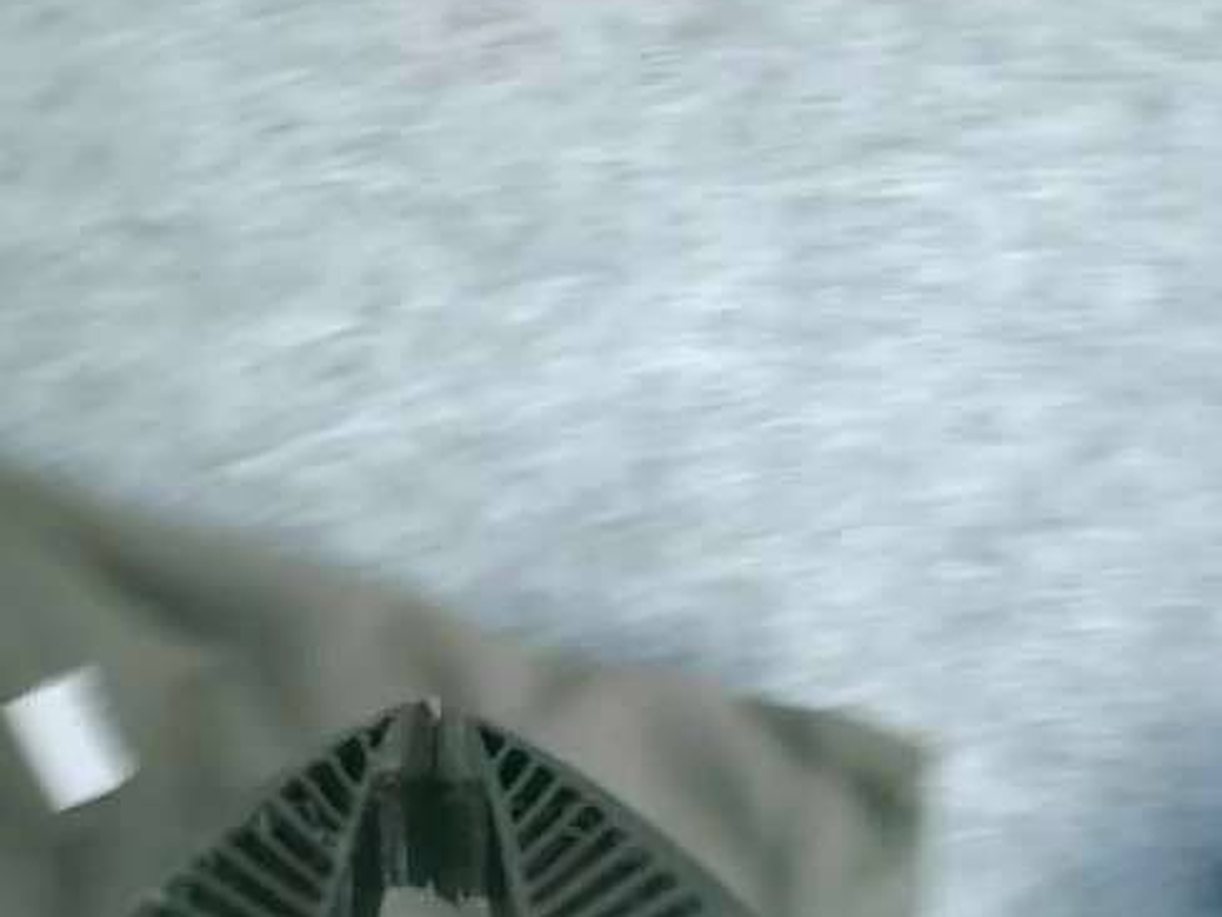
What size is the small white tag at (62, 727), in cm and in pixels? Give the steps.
Real size ≈ 2.0 cm
Edges: (44, 683), (93, 801)
Apparent size = √((93 - 44)² + (801 - 683)²) = 128 px
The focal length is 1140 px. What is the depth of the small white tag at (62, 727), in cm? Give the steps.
Distance from the camera = focal length · real size / apparent size = 1140 · 2.0 / 128 = 17.8 cm
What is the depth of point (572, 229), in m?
0.199
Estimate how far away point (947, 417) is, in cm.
20.0
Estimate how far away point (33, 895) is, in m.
0.170
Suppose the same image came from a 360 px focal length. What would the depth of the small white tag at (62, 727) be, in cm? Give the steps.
Distance from the camera = focal length · real size / apparent size = 360 · 2.0 / 128 = 5.6 cm
